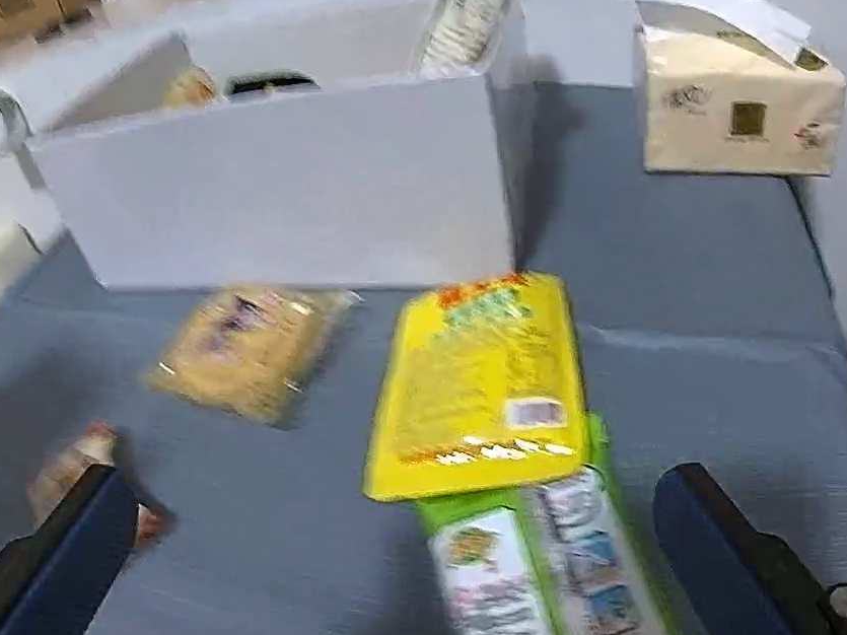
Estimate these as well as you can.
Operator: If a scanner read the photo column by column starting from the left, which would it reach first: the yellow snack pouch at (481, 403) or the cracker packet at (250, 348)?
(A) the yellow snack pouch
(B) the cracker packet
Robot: B
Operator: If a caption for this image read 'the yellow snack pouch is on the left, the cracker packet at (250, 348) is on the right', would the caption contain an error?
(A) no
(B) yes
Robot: B
